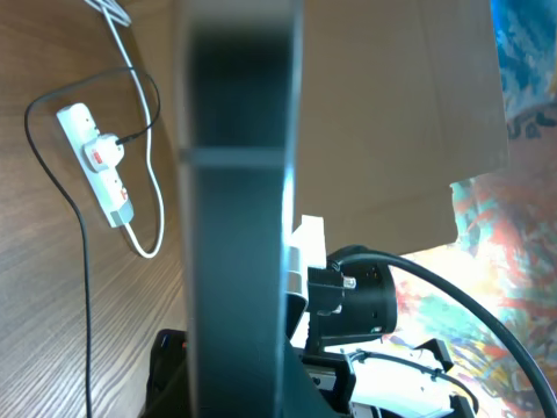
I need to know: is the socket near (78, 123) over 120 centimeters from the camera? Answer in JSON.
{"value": false}
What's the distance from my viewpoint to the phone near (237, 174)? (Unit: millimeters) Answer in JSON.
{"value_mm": 50}
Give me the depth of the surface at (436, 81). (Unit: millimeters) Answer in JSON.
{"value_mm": 898}
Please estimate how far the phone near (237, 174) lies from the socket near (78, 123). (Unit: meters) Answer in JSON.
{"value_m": 0.593}
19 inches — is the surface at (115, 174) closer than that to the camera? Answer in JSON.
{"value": false}
